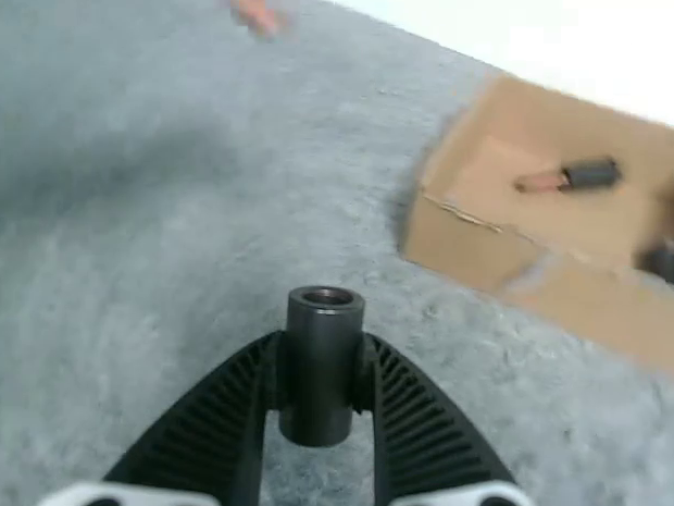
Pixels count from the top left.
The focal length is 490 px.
Q: Estimate the camera's range to point (492, 47).
A) 45.2cm
B) 21.1cm
C) 66.1cm
D) 30.9cm
A: A
Q: Estimate the camera's range to point (333, 329).
A) 11.3cm
B) 8.0cm
C) 4.0cm
D) 5.6cm
A: A
Q: Estimate the camera's range to point (462, 461).
A) 8.4cm
B) 3.9cm
A: A
Q: Estimate the camera's range to point (233, 206).
A) 29.7cm
B) 57.2cm
A: A
Q: Estimate the camera's range to point (640, 146).
A) 6.6cm
B) 14.4cm
C) 31.5cm
A: C
